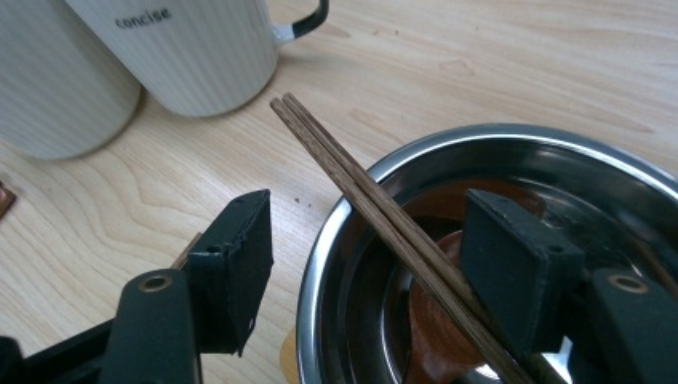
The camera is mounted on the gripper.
Estimate the camera's range to the spot at pixel column 200, row 224.
0.182 metres
What's the distance from my viewpoint to the spot at pixel column 643, row 172?
0.113 metres
I'd like the distance from the camera to the spot at pixel column 509, row 215.
0.080 metres
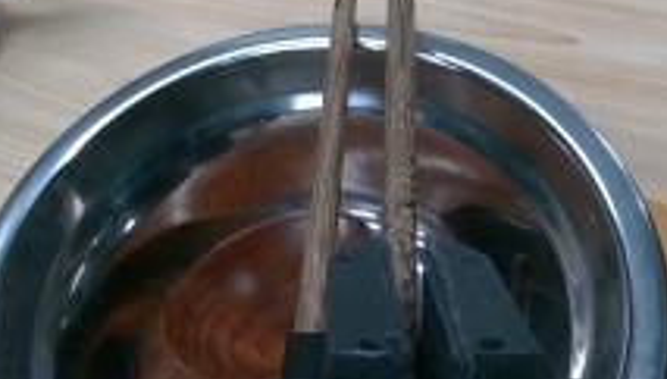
Estimate the camera's range to the spot at pixel column 167, row 167.
0.171 metres
What's the distance from my viewpoint to the spot at pixel column 7, row 92?
0.248 metres
I'd like the distance from the camera to the spot at pixel column 145, row 36.
0.254 metres
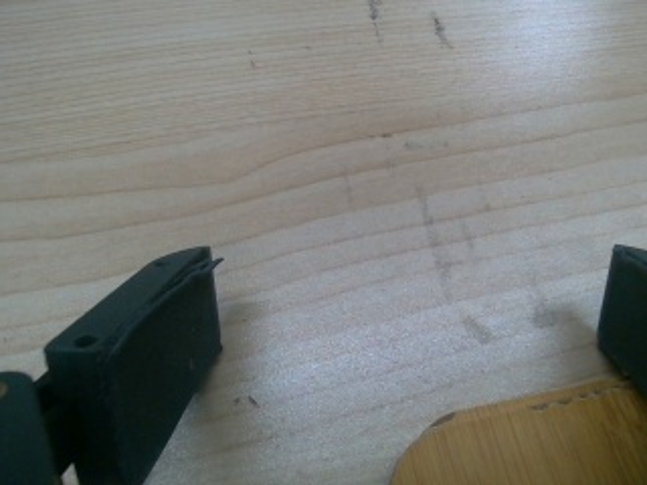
Estimate the camera's range to the spot at pixel column 534, row 449.
0.079 metres
What's the distance from my viewpoint to the spot at pixel column 162, row 267?
0.081 metres
I'd like the distance from the camera to the spot at pixel column 457, row 441.
0.081 metres
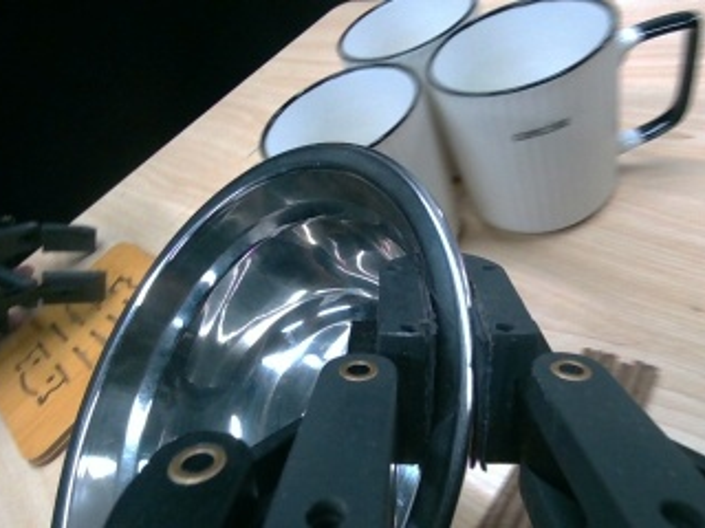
Estimate the camera's range to the spot at pixel column 640, row 144.
0.246 metres
What's the distance from my viewpoint to the spot at pixel column 18, row 280?
0.346 metres
I'd like the distance from the camera to the spot at pixel column 106, row 218.
0.490 metres
